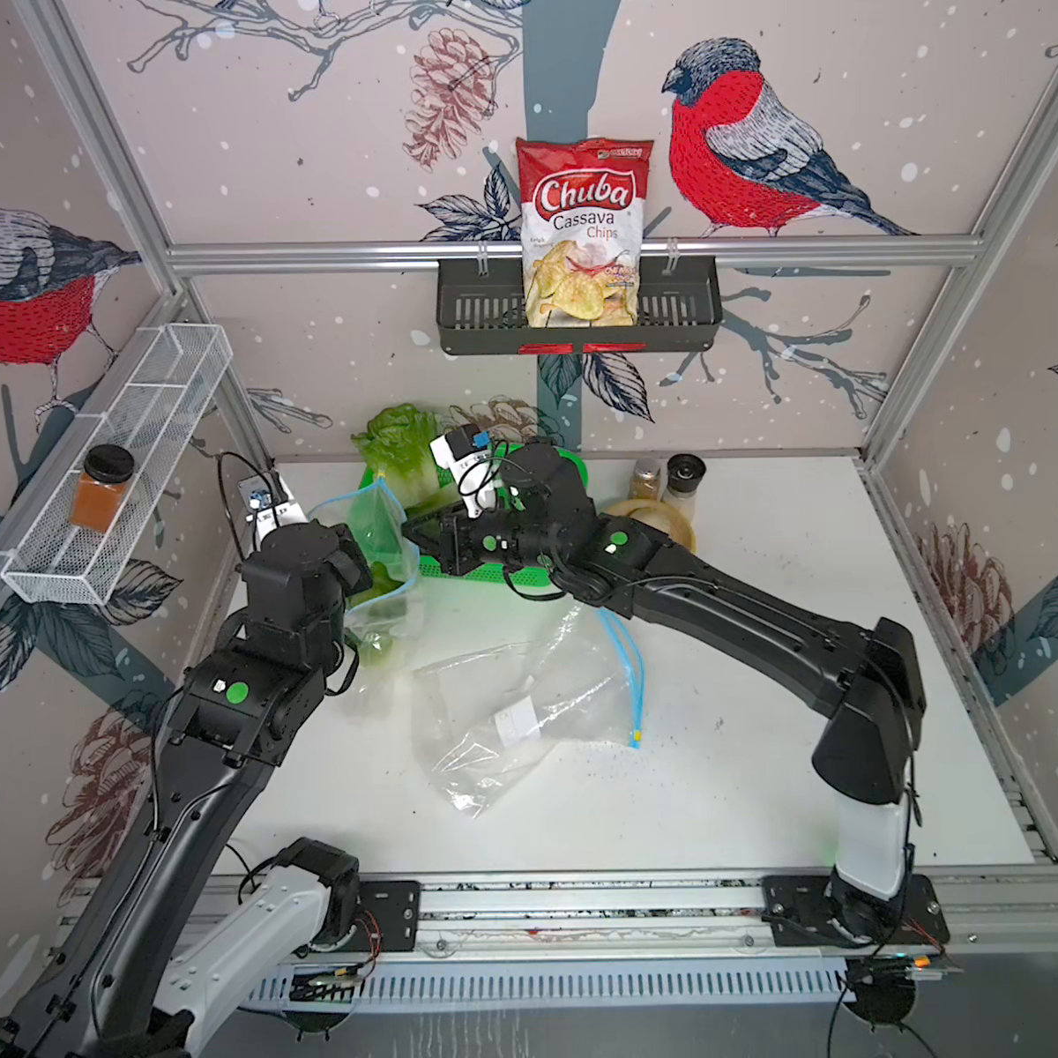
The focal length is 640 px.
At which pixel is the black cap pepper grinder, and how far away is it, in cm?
(687, 470), 105.4 cm
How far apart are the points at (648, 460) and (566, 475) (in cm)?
54.7
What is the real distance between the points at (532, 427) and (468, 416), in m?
0.125
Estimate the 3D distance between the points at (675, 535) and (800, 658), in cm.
59.0
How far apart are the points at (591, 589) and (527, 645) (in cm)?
44.1
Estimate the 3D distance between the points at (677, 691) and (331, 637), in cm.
57.6
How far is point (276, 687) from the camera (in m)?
0.461
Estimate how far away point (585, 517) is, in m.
0.599
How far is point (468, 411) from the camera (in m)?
1.223
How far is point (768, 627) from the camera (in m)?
0.506
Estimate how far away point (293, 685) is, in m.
0.476
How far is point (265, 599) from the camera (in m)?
0.471
